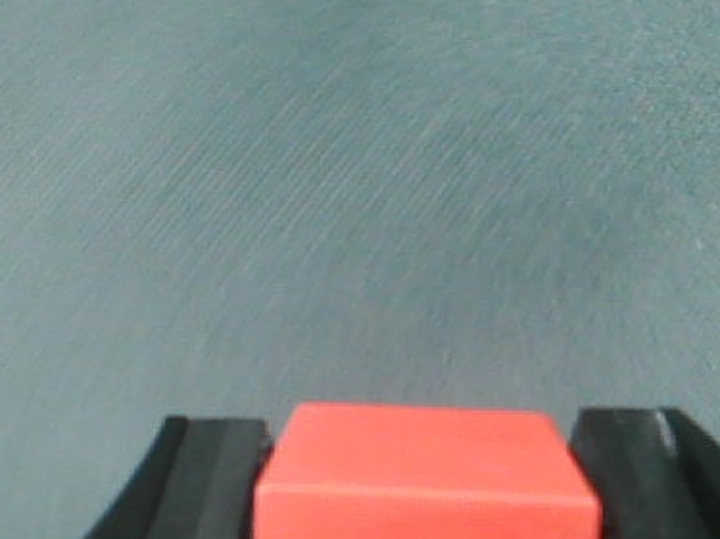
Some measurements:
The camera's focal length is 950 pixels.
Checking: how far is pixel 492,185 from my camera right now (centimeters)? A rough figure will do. 27
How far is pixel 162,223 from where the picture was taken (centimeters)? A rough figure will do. 28
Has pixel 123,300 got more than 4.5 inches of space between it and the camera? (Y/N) Y
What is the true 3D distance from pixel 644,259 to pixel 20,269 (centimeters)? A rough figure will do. 18
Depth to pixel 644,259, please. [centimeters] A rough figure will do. 26
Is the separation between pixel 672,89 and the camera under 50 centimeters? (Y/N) Y
